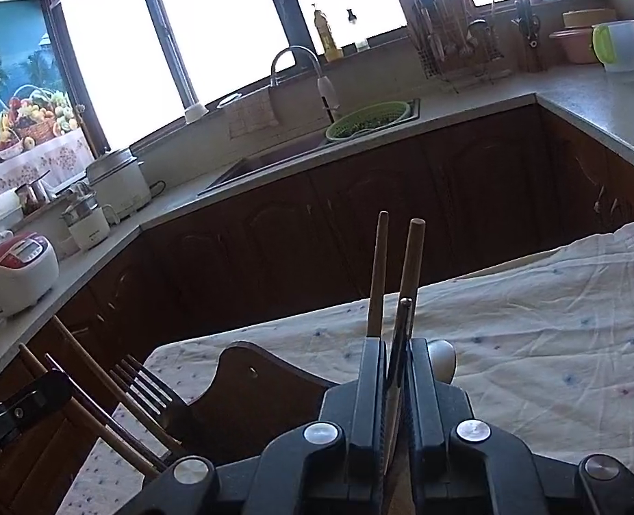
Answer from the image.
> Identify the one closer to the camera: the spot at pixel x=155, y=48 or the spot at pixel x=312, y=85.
The spot at pixel x=312, y=85.
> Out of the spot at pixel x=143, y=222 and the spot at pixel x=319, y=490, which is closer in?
The spot at pixel x=319, y=490.
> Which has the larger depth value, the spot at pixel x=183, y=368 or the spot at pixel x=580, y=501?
The spot at pixel x=183, y=368.
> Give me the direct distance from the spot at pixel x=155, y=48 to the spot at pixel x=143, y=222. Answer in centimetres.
105 cm.
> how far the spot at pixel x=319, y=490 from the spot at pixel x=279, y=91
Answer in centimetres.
179 cm.
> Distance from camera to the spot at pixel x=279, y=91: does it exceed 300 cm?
No.
